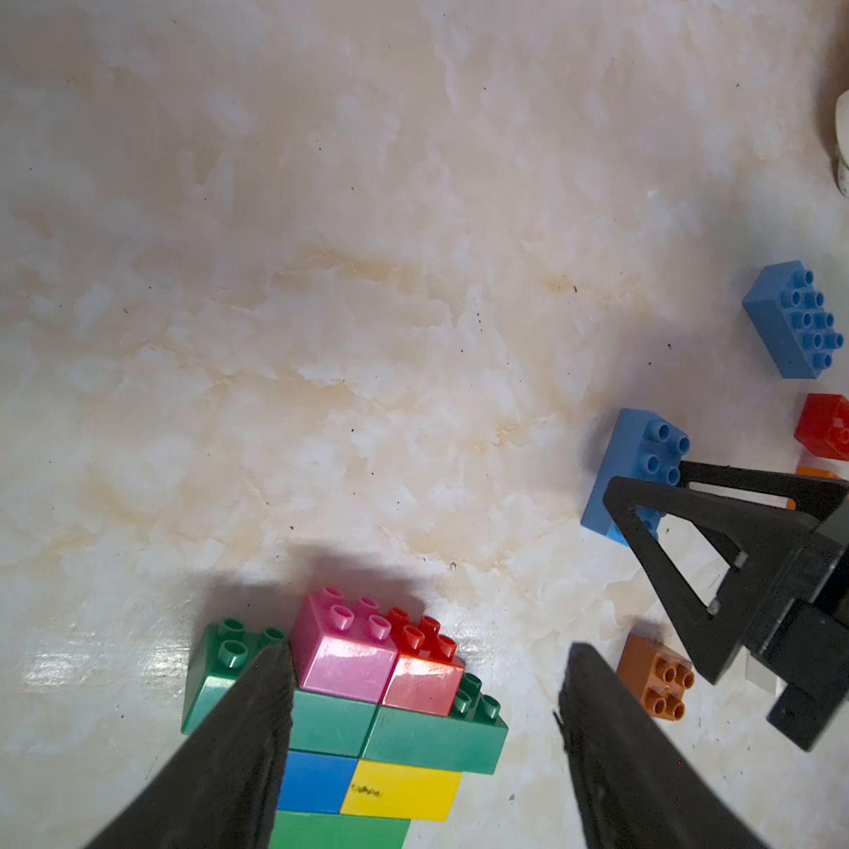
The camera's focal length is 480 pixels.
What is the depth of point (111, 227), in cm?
15.8
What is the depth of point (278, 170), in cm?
17.7
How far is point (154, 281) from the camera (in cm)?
16.4
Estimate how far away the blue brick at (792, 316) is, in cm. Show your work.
Real size ≈ 6.9 cm
Edge pixels: (766, 267), (821, 372)
Size in pixels = √((821 - 766)² + (372 - 267)²) = 119 px
Distance = focal length × real size / size in pixels = 480 × 6.9 / 119 = 27.8 cm
